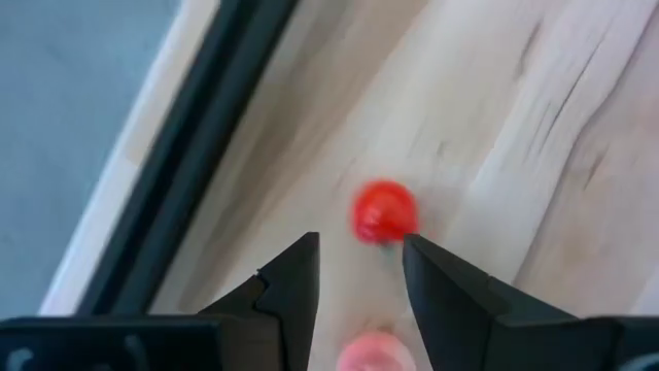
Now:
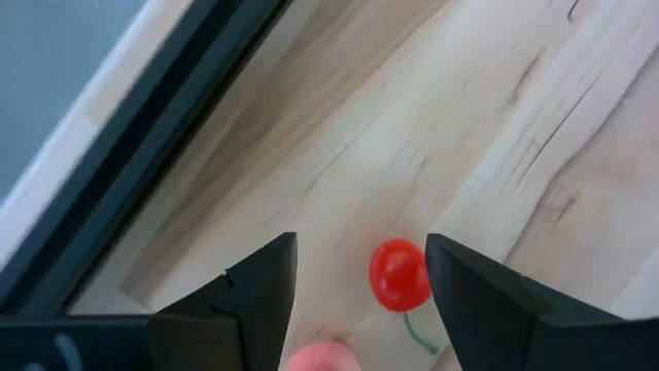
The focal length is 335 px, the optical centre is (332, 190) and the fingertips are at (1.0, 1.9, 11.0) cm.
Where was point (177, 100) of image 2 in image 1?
[204, 126]
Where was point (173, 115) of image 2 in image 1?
[203, 140]
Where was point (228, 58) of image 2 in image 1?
[243, 81]
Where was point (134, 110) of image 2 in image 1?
[169, 142]
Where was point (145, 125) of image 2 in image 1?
[180, 153]
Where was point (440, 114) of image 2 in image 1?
[450, 97]
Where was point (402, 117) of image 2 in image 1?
[412, 107]
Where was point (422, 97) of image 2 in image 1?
[429, 84]
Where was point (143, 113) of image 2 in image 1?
[177, 143]
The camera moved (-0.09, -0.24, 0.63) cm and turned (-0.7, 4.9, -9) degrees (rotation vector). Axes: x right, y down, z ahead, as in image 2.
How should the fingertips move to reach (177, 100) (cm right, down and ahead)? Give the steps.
Match in image 1: (204, 126)
Lens distortion: small
Without the rotation = (204, 126) rotated by (0.7, -4.9, 9) degrees = (182, 97)
Parallax in x = 182 - 177 = 5 px, too small to triangulate
Estimated depth ≈ 10.3 cm
Right of the camera = (x - centre x) × depth / focal length = (177 - 332) × 10.3 / 335 = -4.8 cm
Down from the camera = (y - centre y) × depth / focal length = (100 - 190) × 10.3 / 335 = -2.8 cm
Offset = (right, down, depth) - fingertips = (-4.8, -2.8, 10.3) - (1.0, 1.9, 11.0) = (-5.8, -4.7, -0.7) cm
Is that point where the fingertips would close? no
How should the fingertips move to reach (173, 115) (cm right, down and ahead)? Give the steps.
Match in image 1: (203, 140)
Lens distortion: small
Without the rotation = (203, 140) rotated by (0.7, -4.9, 9) degrees = (179, 111)
Parallax in x = 179 - 173 = 6 px, too small to triangulate
Estimated depth ≈ 10.4 cm
Right of the camera = (x - centre x) × depth / focal length = (173 - 332) × 10.4 / 335 = -4.9 cm
Down from the camera = (y - centre y) × depth / focal length = (115 - 190) × 10.4 / 335 = -2.3 cm
Offset = (right, down, depth) - fingertips = (-4.9, -2.3, 10.4) - (1.0, 1.9, 11.0) = (-5.9, -4.2, -0.6) cm
Is that point where the fingertips would close? no
